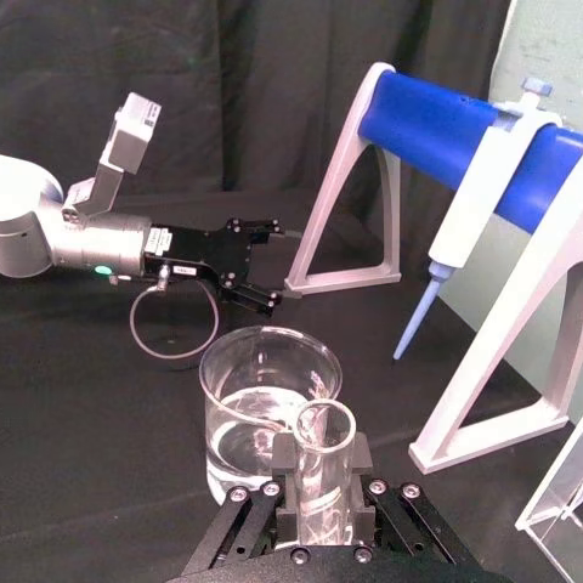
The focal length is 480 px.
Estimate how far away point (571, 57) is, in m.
0.712
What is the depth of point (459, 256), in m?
0.362
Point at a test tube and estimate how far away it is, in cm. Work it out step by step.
Pixel: (326, 425)
Endpoints: (295, 472), (351, 472)
Size in the image = 351 - 295 = 56 px
Real size: about 1.6 cm
Depth = focal length * real size / size in the image = 480 * 1.6 / 56 = 13.7 cm
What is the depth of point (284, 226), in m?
0.799
